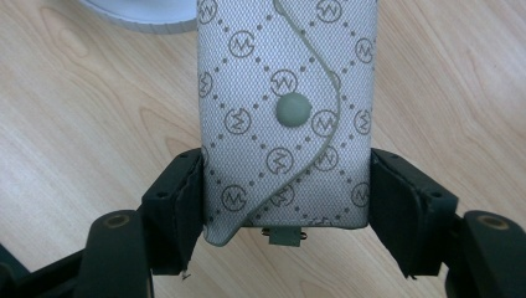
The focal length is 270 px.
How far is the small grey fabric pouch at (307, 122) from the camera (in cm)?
8.5
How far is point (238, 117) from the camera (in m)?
0.08
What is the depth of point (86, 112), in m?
0.19
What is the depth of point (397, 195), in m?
0.08
